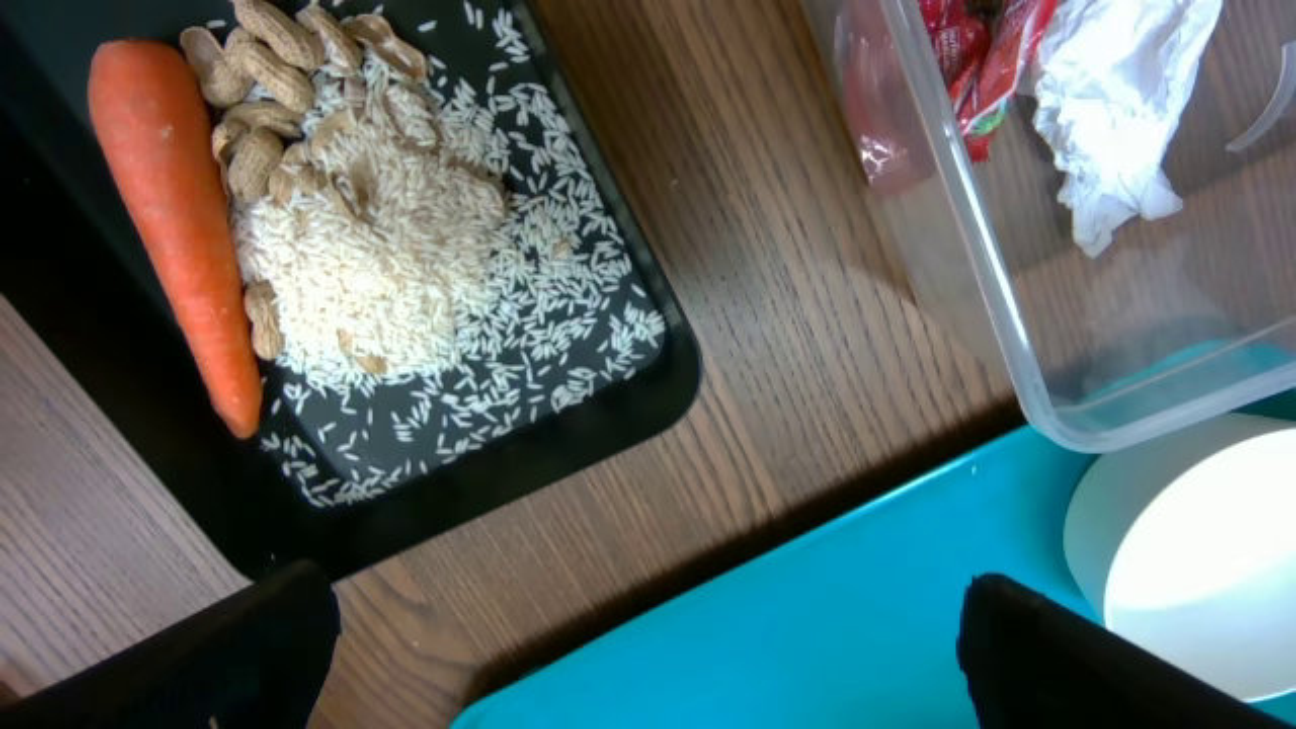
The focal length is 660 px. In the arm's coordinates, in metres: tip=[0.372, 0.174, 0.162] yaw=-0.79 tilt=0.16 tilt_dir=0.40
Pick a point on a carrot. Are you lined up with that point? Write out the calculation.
Carrot: at (150, 120)
Where the gripper would land: (623, 324)
Gap right in the image ≈ -0.144 m
Gap up in the image ≈ 0.071 m
Image right, in the arm's axes = (cos(yaw), sin(yaw)) = (cos(-0.79), sin(-0.79)) = (0.704, -0.710)
Image up, in the arm's axes = (-sin(yaw), cos(yaw)) = (0.710, 0.704)
Move = gap right × image right + gap up × image up = -0.144 × (0.704, -0.710) + 0.071 × (0.710, 0.704) = (-0.051, 0.152) m
Goal = tip + move = (0.372, 0.174) + (-0.051, 0.152) = (0.321, 0.326) m
Length of the move = √((-0.051)² + 0.152²) = 0.160 m
Lined up (within 0.02 m)? 0.160 ≥ 0.02, so no
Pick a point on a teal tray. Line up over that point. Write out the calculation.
Teal tray: at (806, 644)
Where the gripper would land: (623, 324)
Gap right in the image ≈ 0.086 m
Gap up in the image ≈ -0.154 m
Image right, in the arm's axes = (cos(yaw), sin(yaw)) = (cos(-0.79), sin(-0.79)) = (0.704, -0.710)
Image up, in the arm's axes = (-sin(yaw), cos(yaw)) = (0.710, 0.704)
Move = gap right × image right + gap up × image up = 0.086 × (0.704, -0.710) + (-0.154) × (0.710, 0.704) = (-0.049, -0.169) m
Goal = tip + move = (0.372, 0.174) + (-0.049, -0.169) = (0.323, 0.005) m
Length of the move = √((-0.049)² + (-0.169)²) = 0.176 m
Lined up before moving (within 0.02 m)? 0.176 ≥ 0.02, so no
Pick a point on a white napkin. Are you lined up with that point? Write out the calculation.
White napkin: at (1122, 47)
Where the gripper would land: (623, 324)
Gap right in the image ≈ 0.155 m
Gap up in the image ≈ 0.095 m
Image right, in the arm's axes = (cos(yaw), sin(yaw)) = (cos(-0.79), sin(-0.79)) = (0.704, -0.710)
Image up, in the arm's axes = (-sin(yaw), cos(yaw)) = (0.710, 0.704)
Move = gap right × image right + gap up × image up = 0.155 × (0.704, -0.710) + 0.095 × (0.710, 0.704) = (0.177, -0.043) m
Goal = tip + move = (0.372, 0.174) + (0.177, -0.043) = (0.549, 0.131) m
Length of the move = √(0.177² + (-0.043)²) = 0.182 m
Lined up (within 0.02 m)? 0.182 ≥ 0.02, so no
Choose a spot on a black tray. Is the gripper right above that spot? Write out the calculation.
Black tray: at (77, 282)
Where the gripper would land: (623, 324)
Gap right in the image ≈ -0.188 m
Gap up in the image ≈ 0.019 m
Image right, in the arm's axes = (cos(yaw), sin(yaw)) = (cos(-0.79), sin(-0.79)) = (0.704, -0.710)
Image up, in the arm's axes = (-sin(yaw), cos(yaw)) = (0.710, 0.704)
Move = gap right × image right + gap up × image up = -0.188 × (0.704, -0.710) + 0.019 × (0.710, 0.704) = (-0.119, 0.147) m
Goal = tip + move = (0.372, 0.174) + (-0.119, 0.147) = (0.253, 0.321) m
Length of the move = √((-0.119)² + 0.147²) = 0.189 m
Lined up (within 0.02 m)? 0.189 ≥ 0.02, so no
